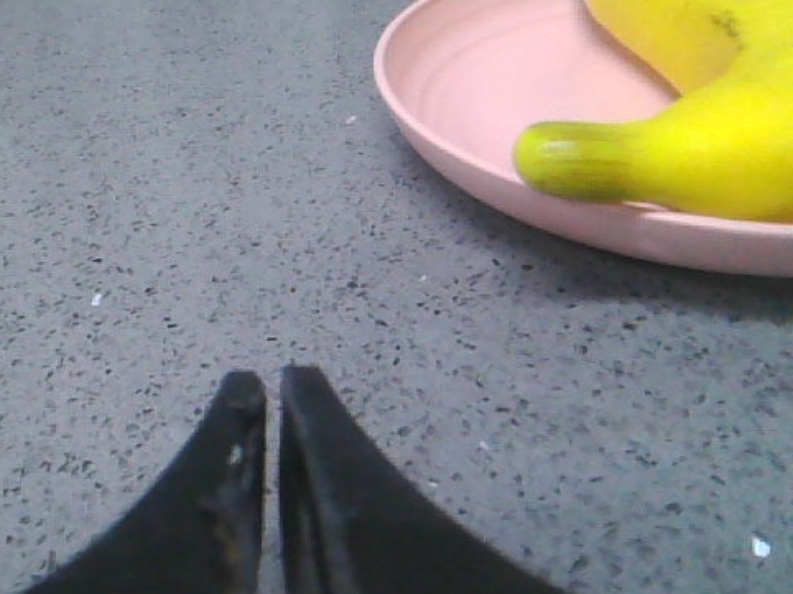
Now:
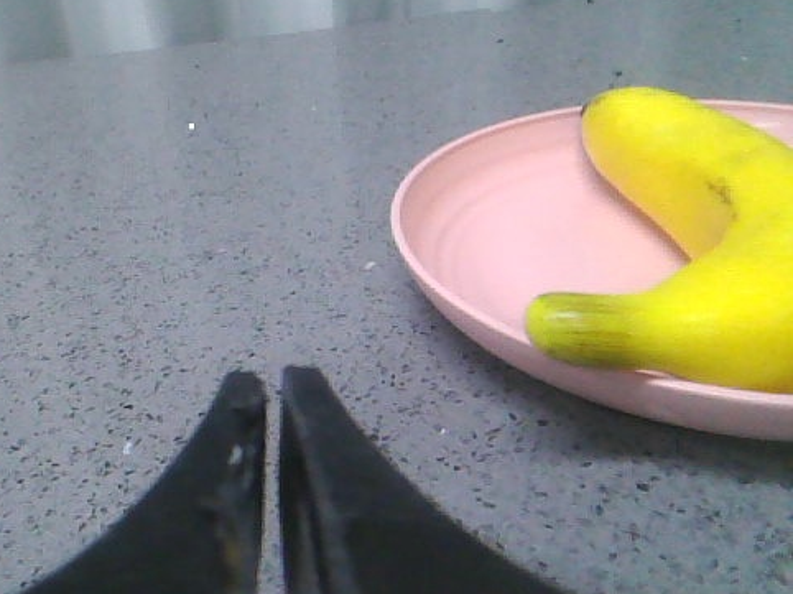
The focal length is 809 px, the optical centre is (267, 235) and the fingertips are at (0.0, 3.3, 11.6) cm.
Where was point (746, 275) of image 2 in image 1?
[750, 103]
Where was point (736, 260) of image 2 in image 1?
[741, 88]
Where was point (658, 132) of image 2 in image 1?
out of view
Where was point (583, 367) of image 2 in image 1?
[573, 202]
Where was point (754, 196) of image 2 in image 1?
[761, 27]
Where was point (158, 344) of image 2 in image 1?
[129, 199]
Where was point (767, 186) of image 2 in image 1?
[776, 16]
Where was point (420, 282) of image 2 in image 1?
[404, 127]
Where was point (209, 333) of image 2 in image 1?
[182, 188]
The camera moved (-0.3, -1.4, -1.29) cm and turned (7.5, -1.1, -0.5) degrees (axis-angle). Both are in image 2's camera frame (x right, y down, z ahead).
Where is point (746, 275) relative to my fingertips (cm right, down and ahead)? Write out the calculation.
In image 1: (750, 103)
Lens distortion: small
Without the rotation = (750, 103) rotated by (-7.5, 1.1, 0.5) degrees = (766, 213)
Shift in y = 213 - 275 = -62 px
Pixels from centre = 213 - 235 = -22 px
Depth = (focal length × move down - pixels from centre × move ahead) / shift = (809 × (-1.4) - (-22) × (-1.29)) / (-62) = (-1132.6 - 28.38) / (-62) = -1160.98 / (-62) = 18.7 cm
Right of the camera ≈ 10.9 cm
Down from the camera ≈ 0.9 cm
From the fingertips = (right, down, depth) - fingertips = (10.9, 0.9, 18.7) - (0.0, 3.3, 11.6) = (10.9, -2.4, 7.1) cm
Between the fingers? no
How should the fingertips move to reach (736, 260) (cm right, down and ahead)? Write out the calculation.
In image 1: (741, 88)
Lens distortion: small
Without the rotation = (741, 88) rotated by (-7.5, 1.1, 0.5) degrees = (756, 199)
Shift in y = 199 - 260 = -61 px
Pixels from centre = 199 - 235 = -36 px
Depth = (focal length × move down - pixels from centre × move ahead) / shift = (809 × (-1.4) - (-36) × (-1.29)) / (-61) = (-1132.6 - 46.44) / (-61) = -1179.04 / (-61) = 19.3 cm
Right of the camera = (x - centre x) × depth / focal length = (736 - 267) × 19.3 / 809 = 11.2 cm
Down from the camera = (y - centre y) × depth / focal length = (260 - 235) × 19.3 / 809 = 0.6 cm
From the fingertips = (right, down, depth) - fingertips = (11.2, 0.6, 19.3) - (0.0, 3.3, 11.6) = (11.2, -2.7, 7.7) cm
Between the fingers? no
